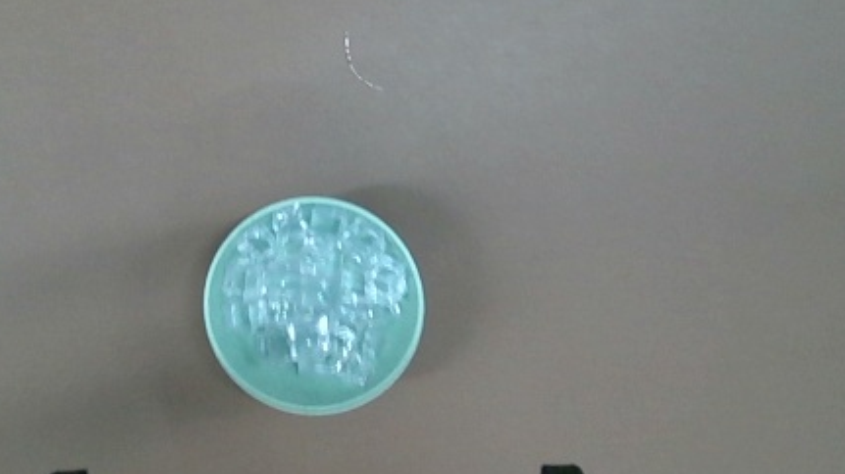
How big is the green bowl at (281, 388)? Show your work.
Actual size ≈ 13.4 cm
Edge pixels: (204, 305), (424, 305)
Size in pixels = 424 − 204 = 220 px
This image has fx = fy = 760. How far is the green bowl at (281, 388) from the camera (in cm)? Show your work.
Distance from the camera = focal length × actual size ÷ size in pixels = 760 × 13.4 ÷ 220 = 46.3 cm
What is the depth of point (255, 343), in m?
0.480
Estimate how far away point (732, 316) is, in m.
0.511
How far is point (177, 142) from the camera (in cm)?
50.3
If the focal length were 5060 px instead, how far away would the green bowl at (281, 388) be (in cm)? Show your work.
Distance from the camera = focal length × actual size ÷ size in pixels = 5060 × 13.4 ÷ 220 = 308.2 cm
